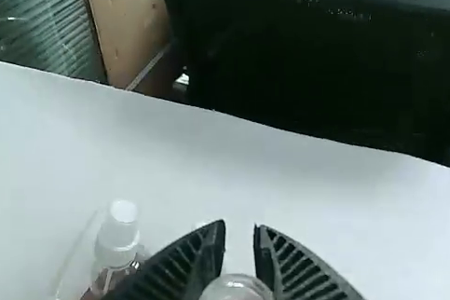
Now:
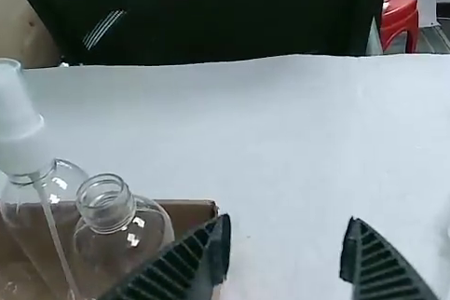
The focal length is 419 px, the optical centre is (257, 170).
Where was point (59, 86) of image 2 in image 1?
[187, 124]
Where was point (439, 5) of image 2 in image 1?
out of view
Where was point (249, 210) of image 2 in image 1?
out of view
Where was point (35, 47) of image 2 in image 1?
[153, 27]
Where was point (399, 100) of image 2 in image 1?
out of view
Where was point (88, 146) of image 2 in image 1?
[205, 198]
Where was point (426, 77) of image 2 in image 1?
out of view
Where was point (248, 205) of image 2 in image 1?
hidden
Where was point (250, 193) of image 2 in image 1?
hidden
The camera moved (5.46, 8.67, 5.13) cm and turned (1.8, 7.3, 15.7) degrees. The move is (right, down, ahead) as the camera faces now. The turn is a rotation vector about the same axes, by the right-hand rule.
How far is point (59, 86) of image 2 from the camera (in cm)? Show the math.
In image 1: (187, 124)
Lens distortion: small
With the camera's turn undone = (187, 124) rotated by (-1.8, -7.3, -15.7) degrees = (123, 165)
Shift in y = 165 - 86 = 79 px
Pixels from centre = 165 - 170 = -5 px
Depth = (focal length * move down - pixels from centre * move ahead) / shift = (419 * 8.67 - (-5) * 5.13) / 79 = (3632.73 - (-25.65)) / 79 = 3658.38 / 79 = 46.3 cm
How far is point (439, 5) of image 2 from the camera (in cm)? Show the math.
In image 1: out of view, so can't triangulate
Estimated depth ≈ 192.2 cm
